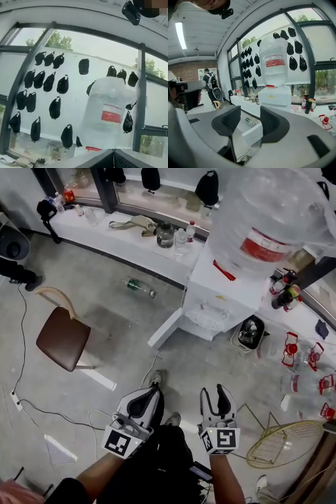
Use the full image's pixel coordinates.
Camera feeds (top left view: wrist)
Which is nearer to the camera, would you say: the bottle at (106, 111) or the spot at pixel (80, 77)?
the bottle at (106, 111)

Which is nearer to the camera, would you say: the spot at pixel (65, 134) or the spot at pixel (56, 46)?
the spot at pixel (65, 134)

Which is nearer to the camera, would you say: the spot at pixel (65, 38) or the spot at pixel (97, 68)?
the spot at pixel (97, 68)

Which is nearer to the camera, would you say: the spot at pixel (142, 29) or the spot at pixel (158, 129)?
the spot at pixel (158, 129)

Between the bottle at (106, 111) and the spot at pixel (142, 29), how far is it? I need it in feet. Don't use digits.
five feet

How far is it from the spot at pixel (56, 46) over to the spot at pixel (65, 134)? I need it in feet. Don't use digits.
four feet

